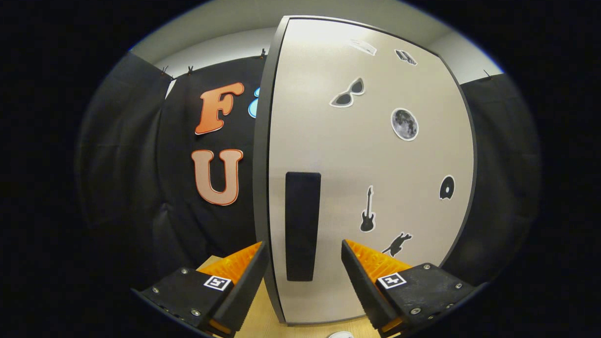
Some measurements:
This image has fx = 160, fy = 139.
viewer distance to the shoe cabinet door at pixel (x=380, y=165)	16.4 centimeters
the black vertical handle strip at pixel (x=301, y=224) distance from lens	15.1 centimeters
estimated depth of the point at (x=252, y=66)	74.7 centimeters
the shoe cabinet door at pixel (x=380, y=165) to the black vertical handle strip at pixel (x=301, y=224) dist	11.2 centimeters
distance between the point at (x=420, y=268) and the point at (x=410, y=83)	25.4 centimeters
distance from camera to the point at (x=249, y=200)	72.6 centimeters
